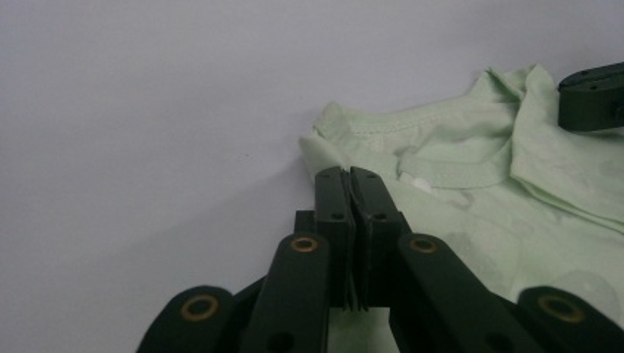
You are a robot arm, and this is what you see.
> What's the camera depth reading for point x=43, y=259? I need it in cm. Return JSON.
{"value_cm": 9.0}
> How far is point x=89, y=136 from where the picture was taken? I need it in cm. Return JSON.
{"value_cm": 11.2}
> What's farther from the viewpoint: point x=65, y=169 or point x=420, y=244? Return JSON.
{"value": "point x=65, y=169"}
